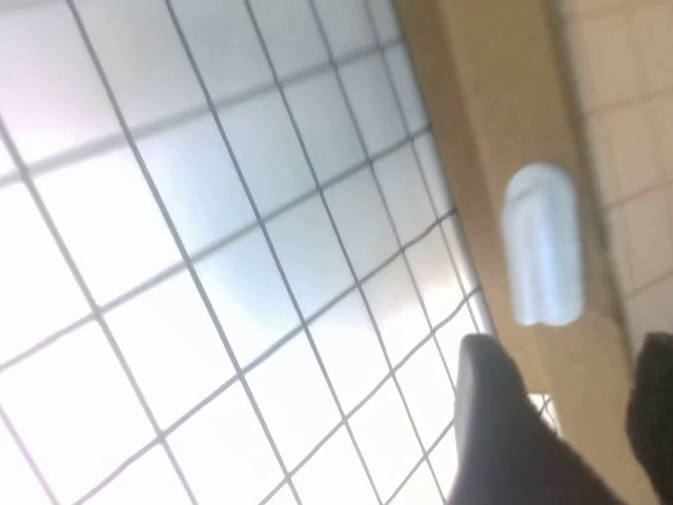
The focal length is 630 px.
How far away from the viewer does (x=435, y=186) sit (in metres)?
0.377

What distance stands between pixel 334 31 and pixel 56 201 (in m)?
0.181

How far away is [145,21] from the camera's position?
0.835 feet

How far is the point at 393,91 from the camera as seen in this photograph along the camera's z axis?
1.201ft

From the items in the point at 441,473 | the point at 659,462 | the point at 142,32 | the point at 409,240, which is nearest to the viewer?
the point at 441,473

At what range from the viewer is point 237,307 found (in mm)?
269

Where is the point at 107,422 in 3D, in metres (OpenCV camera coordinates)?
(-0.077, 0.057, 0.223)

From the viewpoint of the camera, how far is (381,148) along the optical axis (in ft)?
1.154

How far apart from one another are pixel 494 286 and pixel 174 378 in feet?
0.648

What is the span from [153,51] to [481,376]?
21.1 cm

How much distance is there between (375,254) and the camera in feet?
1.106

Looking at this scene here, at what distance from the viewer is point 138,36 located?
0.251 meters

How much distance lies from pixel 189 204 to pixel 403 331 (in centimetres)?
14.4

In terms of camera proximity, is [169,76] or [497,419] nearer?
[497,419]

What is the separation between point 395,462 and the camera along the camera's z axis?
0.326m

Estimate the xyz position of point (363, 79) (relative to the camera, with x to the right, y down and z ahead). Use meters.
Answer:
(0.019, -0.098, 0.348)

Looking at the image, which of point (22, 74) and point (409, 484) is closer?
point (22, 74)

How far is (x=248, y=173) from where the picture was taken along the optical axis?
28.2 centimetres

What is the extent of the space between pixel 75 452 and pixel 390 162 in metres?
0.221

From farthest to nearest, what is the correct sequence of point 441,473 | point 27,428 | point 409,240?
point 409,240
point 27,428
point 441,473

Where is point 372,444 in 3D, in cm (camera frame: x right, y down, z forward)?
(2.2, 9.2, 31.6)

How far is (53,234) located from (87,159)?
0.101 feet

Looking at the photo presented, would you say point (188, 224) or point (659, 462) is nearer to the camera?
point (659, 462)
